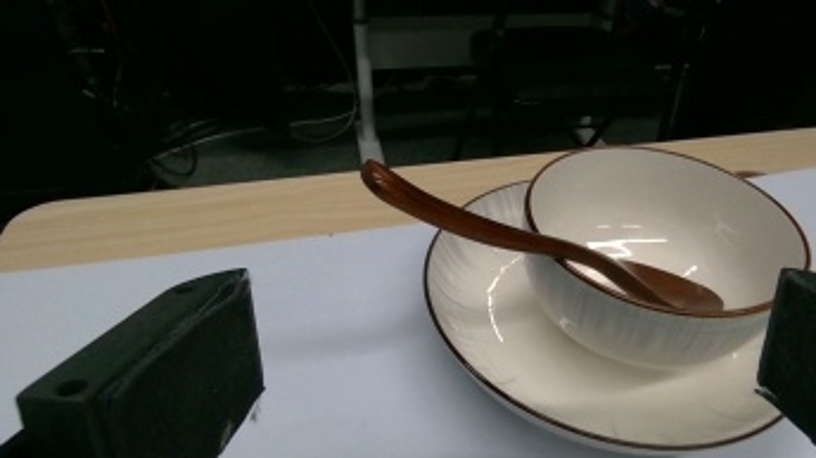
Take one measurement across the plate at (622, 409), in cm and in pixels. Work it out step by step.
Actual size ≈ 14.4 cm
Opposite edges: (427, 306), (771, 422)
Apparent size = √((771 - 427)² + (422 - 306)²) = 363 px
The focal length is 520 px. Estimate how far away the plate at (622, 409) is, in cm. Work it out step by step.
Depth = focal length · actual size / apparent size = 520 · 14.4 / 363 = 20.6 cm
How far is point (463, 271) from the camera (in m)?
0.267
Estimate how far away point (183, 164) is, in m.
1.532
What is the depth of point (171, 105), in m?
1.610
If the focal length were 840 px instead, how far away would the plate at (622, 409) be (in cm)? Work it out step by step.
Depth = focal length · actual size / apparent size = 840 · 14.4 / 363 = 33.3 cm
